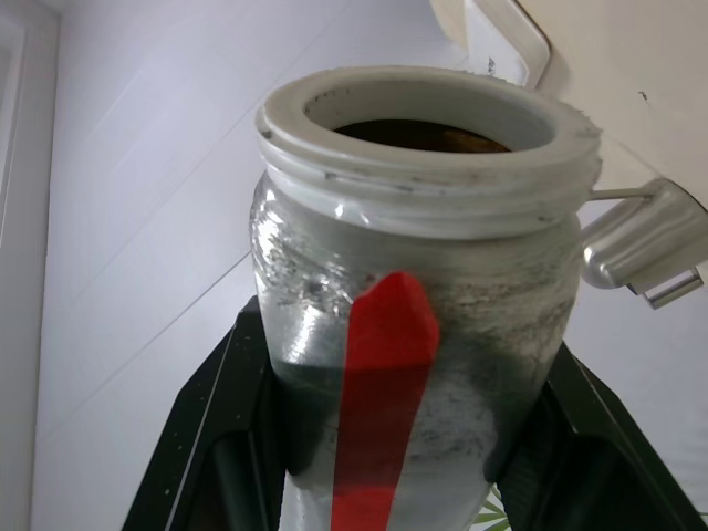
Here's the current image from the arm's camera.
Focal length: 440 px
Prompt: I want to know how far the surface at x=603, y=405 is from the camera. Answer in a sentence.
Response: It's about 6.2 cm away.

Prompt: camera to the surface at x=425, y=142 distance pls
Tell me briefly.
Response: 6.8 cm, roughly.

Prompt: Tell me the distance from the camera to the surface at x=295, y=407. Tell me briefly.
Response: 6.4 cm, roughly.

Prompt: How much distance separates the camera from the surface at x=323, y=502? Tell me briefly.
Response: Estimated at 7.2 cm.

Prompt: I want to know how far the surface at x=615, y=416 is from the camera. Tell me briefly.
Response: About 6.1 cm.

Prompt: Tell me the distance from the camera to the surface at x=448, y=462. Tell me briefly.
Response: 6.4 cm.

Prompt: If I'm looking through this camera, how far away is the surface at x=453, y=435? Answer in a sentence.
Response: Its depth is about 6.1 cm.

